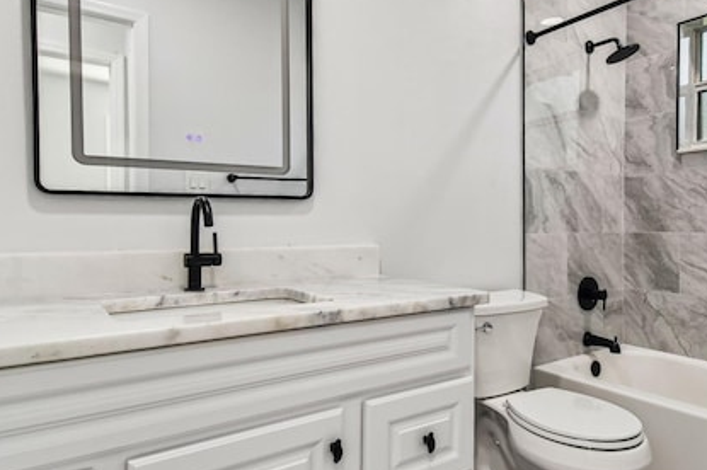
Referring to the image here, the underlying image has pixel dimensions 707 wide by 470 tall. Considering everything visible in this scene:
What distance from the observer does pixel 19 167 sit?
128 centimetres

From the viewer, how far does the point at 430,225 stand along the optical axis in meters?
1.90

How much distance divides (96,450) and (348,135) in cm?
117

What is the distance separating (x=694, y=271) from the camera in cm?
220

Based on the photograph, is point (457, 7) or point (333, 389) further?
point (457, 7)

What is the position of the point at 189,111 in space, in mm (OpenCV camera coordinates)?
(-457, -352, 1468)

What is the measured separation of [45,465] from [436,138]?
1531mm

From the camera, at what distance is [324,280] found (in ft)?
5.27

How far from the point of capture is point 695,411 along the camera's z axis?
5.40 feet

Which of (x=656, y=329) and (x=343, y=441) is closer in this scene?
(x=343, y=441)

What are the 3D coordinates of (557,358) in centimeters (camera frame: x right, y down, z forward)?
(97, 58, 226)

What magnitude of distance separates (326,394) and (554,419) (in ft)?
2.88

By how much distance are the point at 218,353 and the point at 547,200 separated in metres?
1.74

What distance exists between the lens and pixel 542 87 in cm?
218

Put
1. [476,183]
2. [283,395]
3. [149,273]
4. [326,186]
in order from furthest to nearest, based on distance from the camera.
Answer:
[476,183] → [326,186] → [149,273] → [283,395]

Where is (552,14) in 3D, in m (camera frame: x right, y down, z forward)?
(0.93, -1.02, 2.21)

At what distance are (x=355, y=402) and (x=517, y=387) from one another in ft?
3.30

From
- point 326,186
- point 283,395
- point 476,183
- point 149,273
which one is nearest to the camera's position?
point 283,395

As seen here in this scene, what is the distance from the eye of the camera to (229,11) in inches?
59.7

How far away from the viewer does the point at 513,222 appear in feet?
6.95

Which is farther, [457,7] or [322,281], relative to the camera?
[457,7]

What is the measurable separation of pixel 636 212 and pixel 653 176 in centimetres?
20

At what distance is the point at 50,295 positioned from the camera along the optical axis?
1.28 metres
